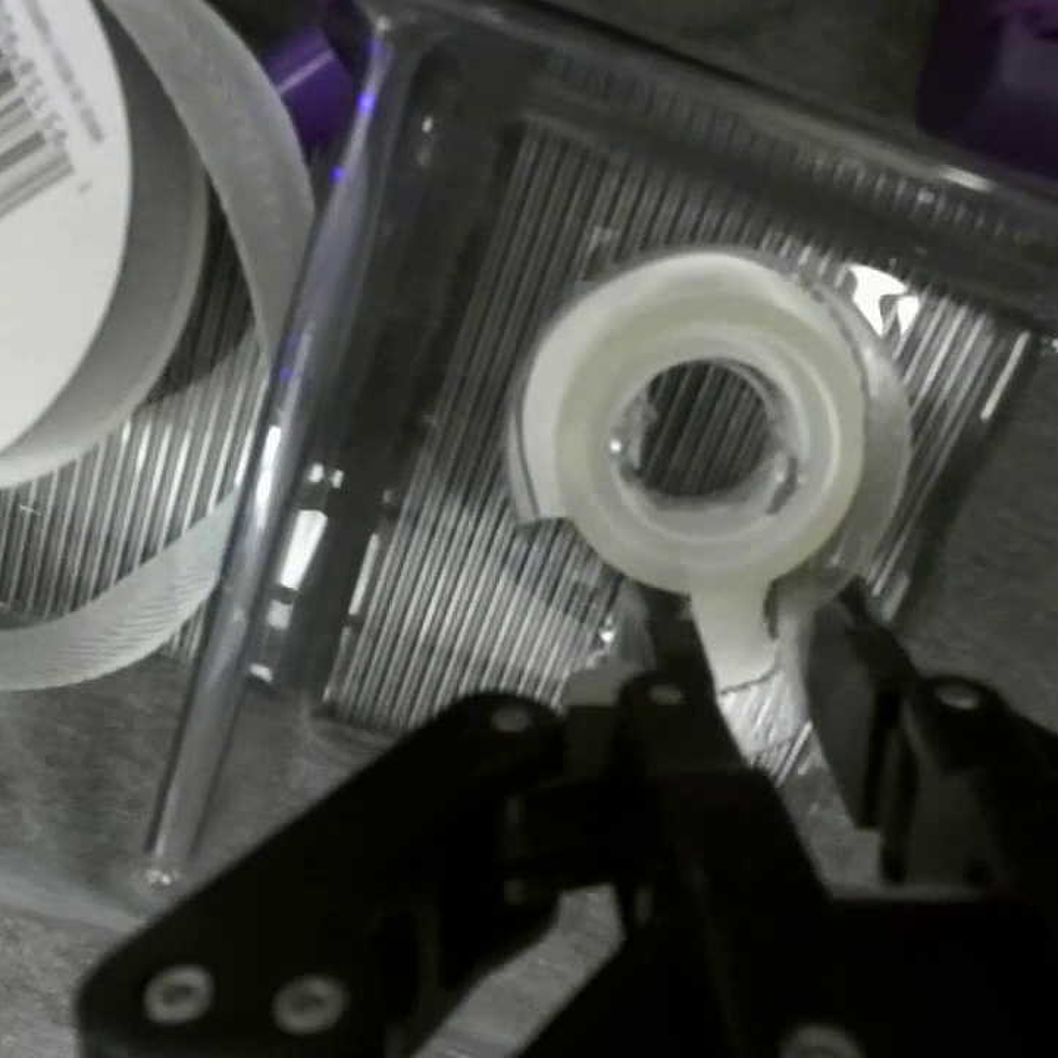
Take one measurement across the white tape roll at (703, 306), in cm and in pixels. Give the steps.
Real size: about 5.3 cm
Edges: (563, 311), (829, 543)
Size in the image = sqrt((829 - 563)^2 + (543 - 311)^2) = 353 px
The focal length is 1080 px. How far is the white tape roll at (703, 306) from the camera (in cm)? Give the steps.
Distance from the camera = focal length * real size / size in the image = 1080 * 5.3 / 353 = 16.2 cm
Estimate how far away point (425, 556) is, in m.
0.186
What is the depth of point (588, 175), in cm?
16.4
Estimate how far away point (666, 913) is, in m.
0.093
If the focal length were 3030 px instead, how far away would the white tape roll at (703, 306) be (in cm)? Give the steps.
Distance from the camera = focal length * real size / size in the image = 3030 * 5.3 / 353 = 45.5 cm
